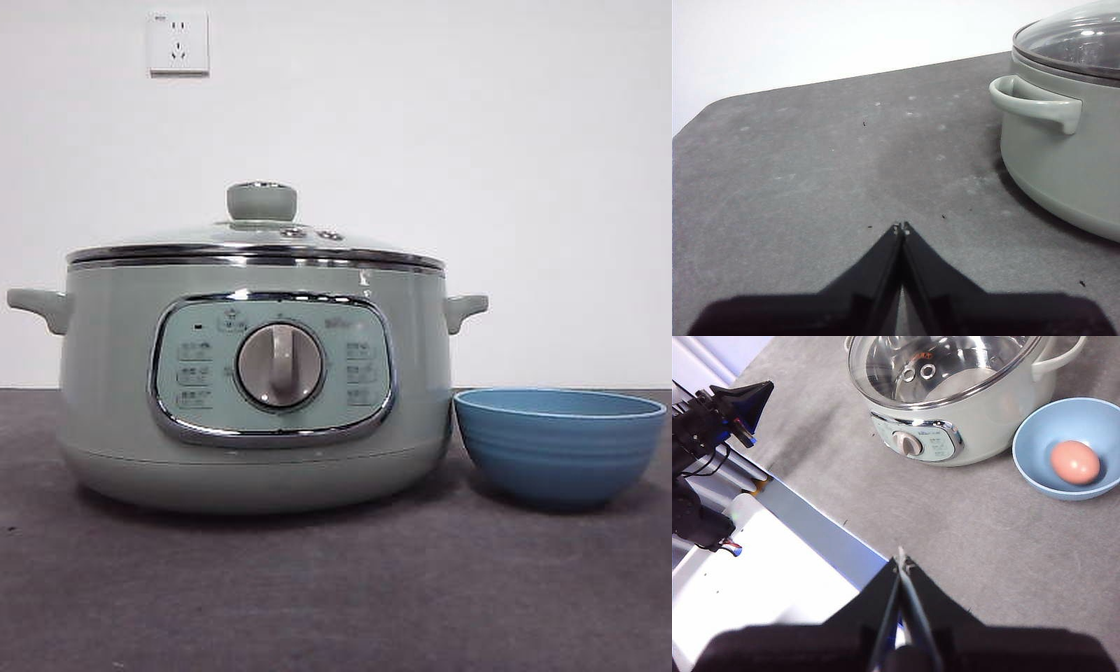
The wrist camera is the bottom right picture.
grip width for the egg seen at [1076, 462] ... 0.058 m
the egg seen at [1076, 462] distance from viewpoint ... 0.341 m
